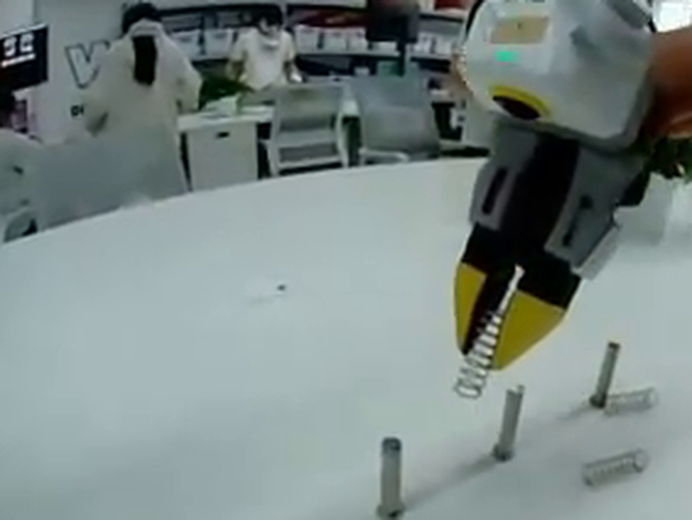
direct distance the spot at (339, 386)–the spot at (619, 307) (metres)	0.364
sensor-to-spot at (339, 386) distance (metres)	0.426
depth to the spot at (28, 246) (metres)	0.892
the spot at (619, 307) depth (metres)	0.562
